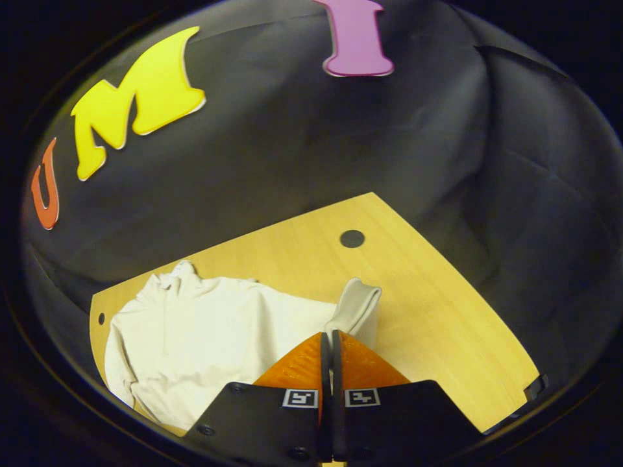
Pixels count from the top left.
[INFO] the point at column 324, row 220 / the point at column 357, row 192 distance (cm): 13.7
[INFO] the point at column 206, row 185/the point at column 357, row 192 closer to camera: point at column 206, row 185
[INFO] farther of the point at column 440, row 161 and the point at column 392, row 106: point at column 440, row 161
[INFO] which nearer the point at column 261, row 305 or the point at column 324, row 220: point at column 261, row 305
